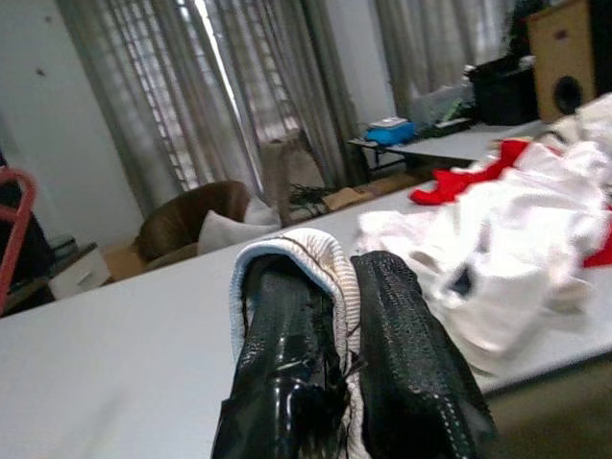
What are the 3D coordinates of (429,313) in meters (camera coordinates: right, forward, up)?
(0.022, 0.070, -0.015)

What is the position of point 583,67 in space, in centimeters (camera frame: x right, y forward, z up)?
(75.0, 104.3, 43.8)

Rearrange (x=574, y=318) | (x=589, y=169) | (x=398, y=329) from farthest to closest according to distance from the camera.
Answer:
(x=589, y=169), (x=574, y=318), (x=398, y=329)

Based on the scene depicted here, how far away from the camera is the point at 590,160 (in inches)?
20.73

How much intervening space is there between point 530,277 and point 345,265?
0.331 metres

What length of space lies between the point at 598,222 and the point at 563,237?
2.60 inches

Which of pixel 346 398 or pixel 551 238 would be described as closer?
pixel 346 398

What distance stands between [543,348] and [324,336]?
35.2 centimetres

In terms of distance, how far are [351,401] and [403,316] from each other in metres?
0.017

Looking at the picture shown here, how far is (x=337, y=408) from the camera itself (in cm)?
6.2

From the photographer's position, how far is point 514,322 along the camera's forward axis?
331 millimetres

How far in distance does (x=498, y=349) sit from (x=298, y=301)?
314mm

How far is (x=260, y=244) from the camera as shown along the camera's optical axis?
78mm

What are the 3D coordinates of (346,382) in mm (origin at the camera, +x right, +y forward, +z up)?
(7, 66, -26)

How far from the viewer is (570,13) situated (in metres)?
1.021

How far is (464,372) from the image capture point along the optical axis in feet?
0.201

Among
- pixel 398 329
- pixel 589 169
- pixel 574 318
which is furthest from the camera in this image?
pixel 589 169

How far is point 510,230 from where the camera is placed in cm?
43.7

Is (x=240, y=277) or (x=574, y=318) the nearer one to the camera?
(x=240, y=277)

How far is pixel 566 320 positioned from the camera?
359 millimetres

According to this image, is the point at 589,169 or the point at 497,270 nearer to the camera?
the point at 497,270

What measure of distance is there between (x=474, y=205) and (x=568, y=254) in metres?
0.152

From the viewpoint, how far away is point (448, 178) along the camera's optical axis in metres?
0.850
